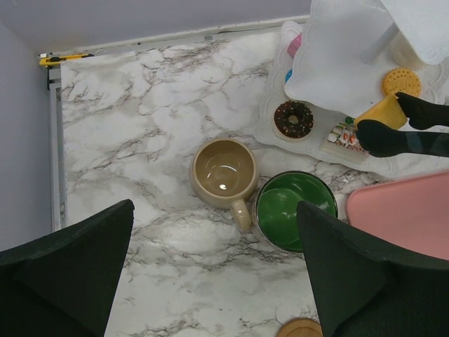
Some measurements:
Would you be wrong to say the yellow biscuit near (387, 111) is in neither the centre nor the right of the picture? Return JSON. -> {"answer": "yes"}
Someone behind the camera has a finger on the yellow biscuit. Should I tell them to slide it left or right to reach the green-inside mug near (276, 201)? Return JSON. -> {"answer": "left"}
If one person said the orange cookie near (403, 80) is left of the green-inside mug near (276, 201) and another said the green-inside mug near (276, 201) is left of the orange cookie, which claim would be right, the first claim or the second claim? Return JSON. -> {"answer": "the second claim"}
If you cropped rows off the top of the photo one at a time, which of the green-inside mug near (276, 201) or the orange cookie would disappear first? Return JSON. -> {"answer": "the orange cookie"}
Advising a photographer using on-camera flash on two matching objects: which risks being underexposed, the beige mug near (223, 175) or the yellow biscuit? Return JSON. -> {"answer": "the beige mug"}
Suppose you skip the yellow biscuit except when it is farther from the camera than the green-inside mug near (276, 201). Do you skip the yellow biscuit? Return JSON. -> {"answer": "yes"}
